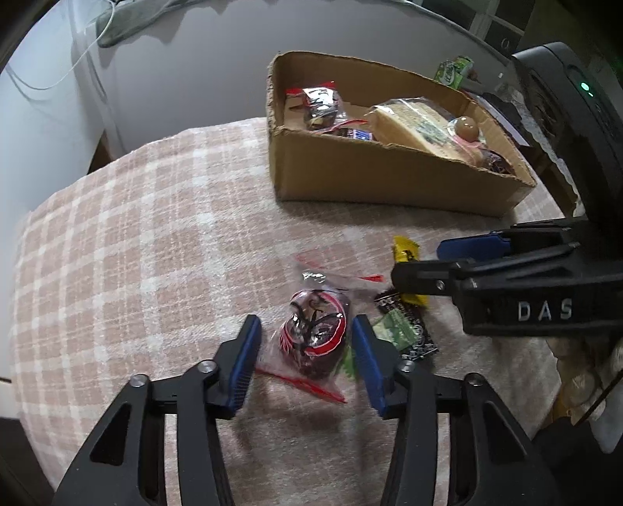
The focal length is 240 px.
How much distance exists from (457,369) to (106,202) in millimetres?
308

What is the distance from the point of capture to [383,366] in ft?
0.26

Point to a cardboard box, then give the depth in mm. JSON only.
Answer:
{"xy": [389, 178], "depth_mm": 145}

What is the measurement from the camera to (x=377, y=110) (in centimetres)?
19.4

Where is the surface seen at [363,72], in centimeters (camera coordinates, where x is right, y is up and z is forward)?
(6.4, 20.8, 20.3)

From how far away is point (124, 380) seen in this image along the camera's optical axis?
0.338 ft

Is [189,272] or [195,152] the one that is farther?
[195,152]

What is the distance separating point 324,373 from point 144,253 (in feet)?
0.47

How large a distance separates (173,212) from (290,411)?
15.5cm

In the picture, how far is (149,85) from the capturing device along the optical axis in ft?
1.22

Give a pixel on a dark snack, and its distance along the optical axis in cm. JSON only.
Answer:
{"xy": [314, 338], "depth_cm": 12.2}

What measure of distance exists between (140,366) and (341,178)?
174 mm

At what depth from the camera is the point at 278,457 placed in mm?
98

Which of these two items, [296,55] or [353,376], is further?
[296,55]

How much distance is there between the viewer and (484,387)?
0.06 m

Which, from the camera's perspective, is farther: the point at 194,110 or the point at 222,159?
the point at 194,110

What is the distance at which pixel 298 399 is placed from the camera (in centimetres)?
11.5

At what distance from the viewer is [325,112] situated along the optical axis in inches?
6.97

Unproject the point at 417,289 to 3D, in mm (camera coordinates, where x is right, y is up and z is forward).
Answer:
(59, -16, 119)

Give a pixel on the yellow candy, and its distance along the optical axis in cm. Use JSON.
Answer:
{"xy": [406, 251], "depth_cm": 15.1}
